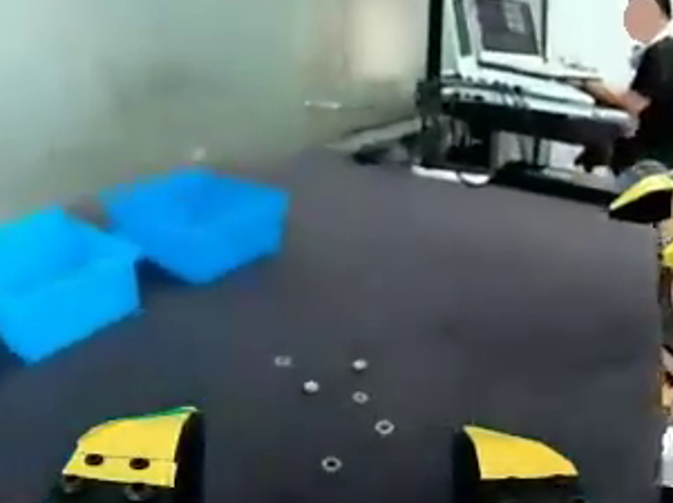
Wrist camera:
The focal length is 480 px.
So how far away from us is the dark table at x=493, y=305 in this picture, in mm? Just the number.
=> 372
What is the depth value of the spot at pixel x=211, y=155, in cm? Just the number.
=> 82.2
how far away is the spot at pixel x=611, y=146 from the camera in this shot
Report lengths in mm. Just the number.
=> 1632
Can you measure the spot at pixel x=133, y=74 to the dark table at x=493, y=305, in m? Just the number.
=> 0.594
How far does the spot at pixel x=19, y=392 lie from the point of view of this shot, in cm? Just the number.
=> 24.9
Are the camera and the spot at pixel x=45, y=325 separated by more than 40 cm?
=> No
